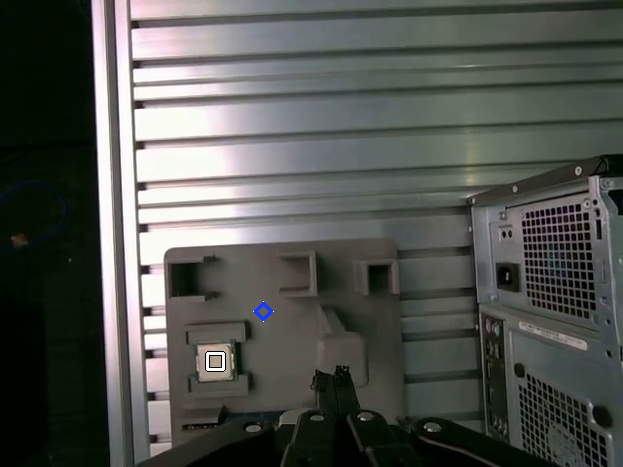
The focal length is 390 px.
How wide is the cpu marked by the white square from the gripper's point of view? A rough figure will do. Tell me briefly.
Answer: roughly 35 mm
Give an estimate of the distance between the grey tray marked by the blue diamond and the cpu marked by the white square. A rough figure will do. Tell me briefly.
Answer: They're about 61 mm apart.
